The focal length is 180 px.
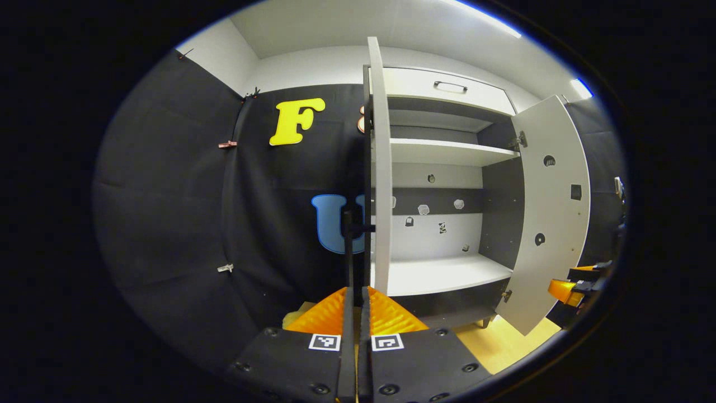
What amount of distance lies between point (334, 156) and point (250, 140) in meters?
0.400

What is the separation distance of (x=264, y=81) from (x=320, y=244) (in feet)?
3.228

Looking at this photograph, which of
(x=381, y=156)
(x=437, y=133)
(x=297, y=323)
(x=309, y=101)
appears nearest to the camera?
(x=297, y=323)

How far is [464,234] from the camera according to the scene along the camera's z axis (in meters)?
0.422

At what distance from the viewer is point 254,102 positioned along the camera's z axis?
0.623m

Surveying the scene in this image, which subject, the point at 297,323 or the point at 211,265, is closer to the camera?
the point at 297,323

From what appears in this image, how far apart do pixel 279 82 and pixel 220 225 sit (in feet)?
2.789

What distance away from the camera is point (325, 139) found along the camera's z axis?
0.604 meters

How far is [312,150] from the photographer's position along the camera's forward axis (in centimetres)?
61.0

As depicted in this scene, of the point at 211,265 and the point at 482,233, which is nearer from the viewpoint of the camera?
the point at 482,233

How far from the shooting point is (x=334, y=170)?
608 mm

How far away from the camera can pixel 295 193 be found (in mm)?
618

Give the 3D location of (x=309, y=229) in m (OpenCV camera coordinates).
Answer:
(-0.170, 0.103, 0.619)

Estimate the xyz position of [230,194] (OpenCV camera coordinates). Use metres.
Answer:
(-0.558, -0.050, 0.643)

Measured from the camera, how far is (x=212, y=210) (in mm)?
650

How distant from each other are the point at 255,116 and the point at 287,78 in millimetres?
288

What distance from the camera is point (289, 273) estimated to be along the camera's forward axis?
63.0cm

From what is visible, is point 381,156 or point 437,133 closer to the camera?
point 381,156

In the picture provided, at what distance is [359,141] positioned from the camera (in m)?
0.597

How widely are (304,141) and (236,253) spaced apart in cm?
62.6

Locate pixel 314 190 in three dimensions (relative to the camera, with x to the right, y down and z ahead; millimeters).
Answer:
(-150, -55, 617)

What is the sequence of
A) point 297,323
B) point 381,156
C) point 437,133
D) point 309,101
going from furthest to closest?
point 309,101 > point 437,133 > point 381,156 > point 297,323

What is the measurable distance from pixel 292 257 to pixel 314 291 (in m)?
0.188
